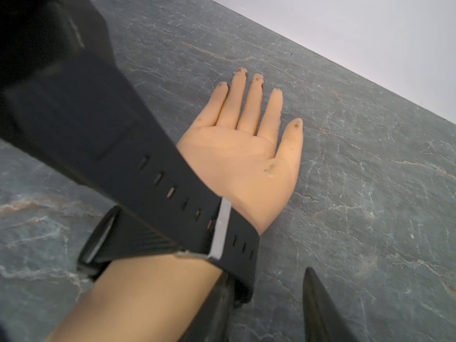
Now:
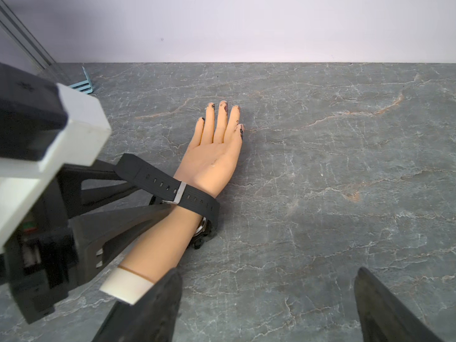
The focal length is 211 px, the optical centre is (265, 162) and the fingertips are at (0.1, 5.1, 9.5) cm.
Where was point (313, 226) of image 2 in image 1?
[398, 315]
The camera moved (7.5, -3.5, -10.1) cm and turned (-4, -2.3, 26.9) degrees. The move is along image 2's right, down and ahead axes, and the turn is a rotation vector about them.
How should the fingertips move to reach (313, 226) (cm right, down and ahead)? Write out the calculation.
Same point in image 1: (398, 315)
Lens distortion: small
Corrected for the turn = (398, 315) rotated by (4, 2.3, -26.9) degrees = (457, 222)
Parallax in x = 457 - 313 = 144 px
Pixels from centre = 457 - 265 = 192 px
Depth = (focal length * move right - pixels from centre * move ahead) / parallax = (211 * 7.5 - 192 * (-10.1)) / 144 = (1582.5 - (-1939.2)) / 144 = 3521.7 / 144 = 24.5 cm
Right of the camera ≈ 5.5 cm
Down from the camera ≈ 6.9 cm
Offset = (right, down, depth) - fingertips = (5.5, 6.9, 24.5) - (0.1, 5.1, 9.5) = (5.4, 1.8, 15.0) cm
Between the fingers? no
